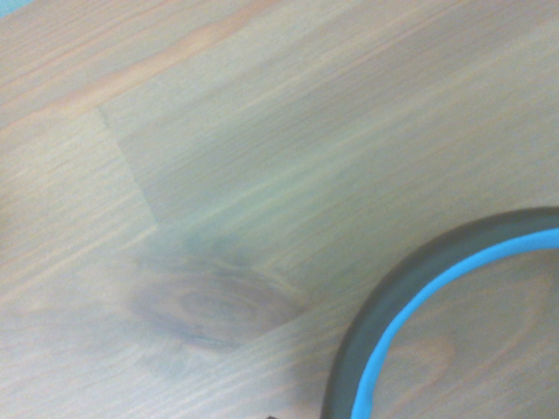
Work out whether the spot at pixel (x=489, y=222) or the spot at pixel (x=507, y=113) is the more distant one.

spot at pixel (x=507, y=113)

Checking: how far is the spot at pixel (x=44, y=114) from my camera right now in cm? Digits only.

18.4

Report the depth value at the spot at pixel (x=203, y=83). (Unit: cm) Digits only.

18.4

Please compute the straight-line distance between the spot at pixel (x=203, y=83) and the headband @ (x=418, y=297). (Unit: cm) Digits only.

10.1

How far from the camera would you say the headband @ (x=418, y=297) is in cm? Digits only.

14.8

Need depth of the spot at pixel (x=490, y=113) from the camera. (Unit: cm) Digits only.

18.1

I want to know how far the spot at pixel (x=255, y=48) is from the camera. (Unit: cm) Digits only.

18.4

